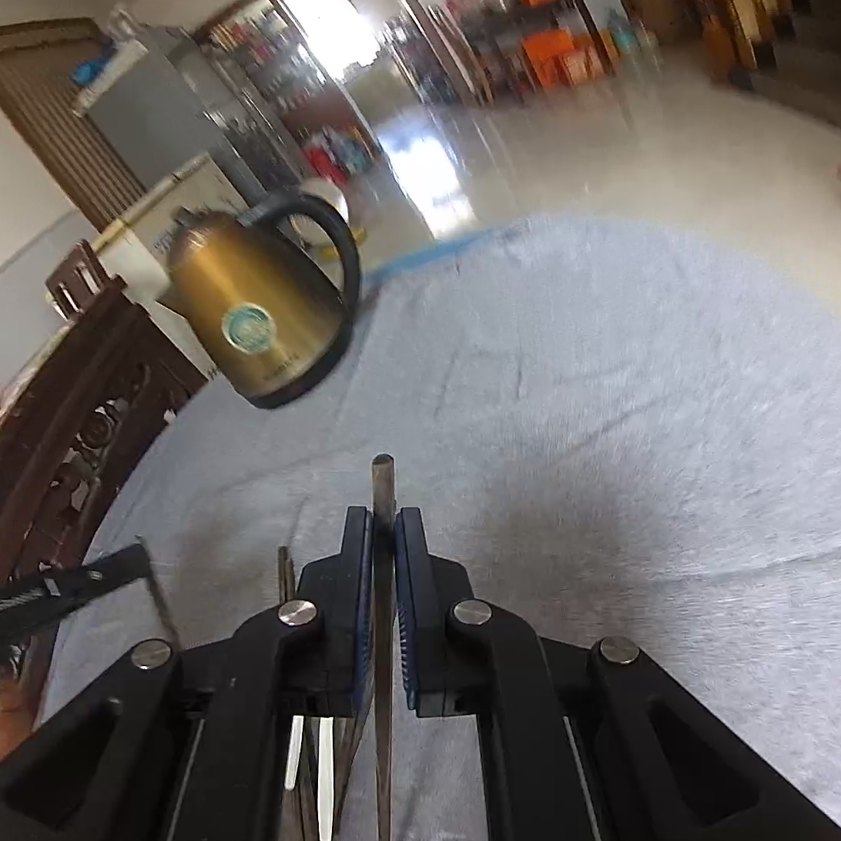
How far from the camera would you say the brass kettle located at <263, 309> is?
=> The brass kettle located at <263, 309> sits about 45.4cm away.
Is the brass kettle located at <263, 309>'s width bigger than 13cm? (Y/N)
=> Y
